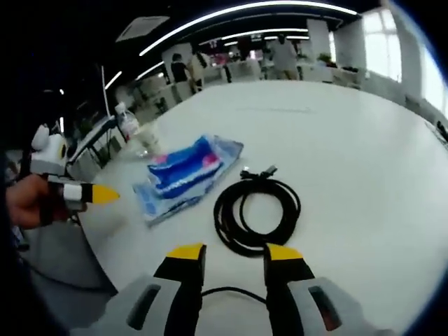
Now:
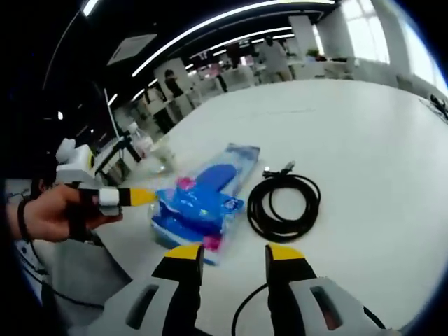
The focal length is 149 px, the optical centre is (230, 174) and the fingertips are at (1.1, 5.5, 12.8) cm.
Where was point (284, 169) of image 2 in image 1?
[264, 172]
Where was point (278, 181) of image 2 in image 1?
[256, 185]
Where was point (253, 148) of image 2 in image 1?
[236, 144]
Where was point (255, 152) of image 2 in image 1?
[238, 149]
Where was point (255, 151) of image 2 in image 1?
[238, 147]
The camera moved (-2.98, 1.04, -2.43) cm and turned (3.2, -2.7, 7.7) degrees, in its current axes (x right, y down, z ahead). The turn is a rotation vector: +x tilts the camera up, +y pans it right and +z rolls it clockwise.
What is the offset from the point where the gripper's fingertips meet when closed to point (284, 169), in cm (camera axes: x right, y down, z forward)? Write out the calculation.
Same point in image 1: (264, 172)
Lens distortion: too large to triangulate
Estimated depth ~ 23.2 cm
Right of the camera ~ 8.9 cm
Down from the camera ~ -0.7 cm
From the fingertips = (right, down, depth) - fingertips = (8.9, -0.7, 23.2) - (1.1, 5.5, 12.8) = (7.8, -6.2, 10.4) cm
Would the fingertips close on that exact spot? no
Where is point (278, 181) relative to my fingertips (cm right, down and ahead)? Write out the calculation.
Same point in image 1: (256, 185)
Lens distortion: too large to triangulate
Estimated depth ~ 23.1 cm
Right of the camera ~ 7.9 cm
Down from the camera ~ 1.2 cm
From the fingertips = (right, down, depth) - fingertips = (7.9, 1.2, 23.1) - (1.1, 5.5, 12.8) = (6.8, -4.3, 10.3) cm
Would the fingertips close on that exact spot? no
